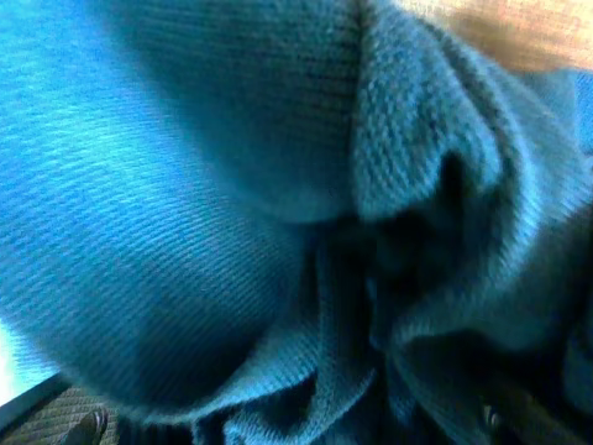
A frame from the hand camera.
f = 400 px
Query: From the camera, how far is point (530, 271)?
Options: 0.06 meters | 0.04 meters
Result: 0.06 meters
Query: Tell me which of point (400, 136) and point (20, 347) is more distant from the lens.
Options: point (400, 136) | point (20, 347)
Result: point (20, 347)
Query: What distance separates point (476, 389) from the camera?
Options: 0.08 meters | 0.05 meters | 0.11 meters | 0.16 meters
Result: 0.08 meters
Query: How far do you reckon point (509, 246) is from point (63, 116)?
Options: 0.02 meters | 0.04 meters | 0.01 meters | 0.08 meters
Result: 0.08 meters
Query: How much distance separates the camera from point (63, 116)?
Options: 0.05 meters | 0.10 meters | 0.07 meters | 0.03 meters
Result: 0.07 meters
Query: Give me the range from the camera to point (554, 281).
Options: 0.03 meters | 0.04 meters | 0.06 meters
Result: 0.06 meters
Query: If you measured straight from point (400, 136) to point (554, 281) with a ruler, what would you get?
Options: 0.02 meters | 0.01 meters | 0.03 meters
Result: 0.03 meters
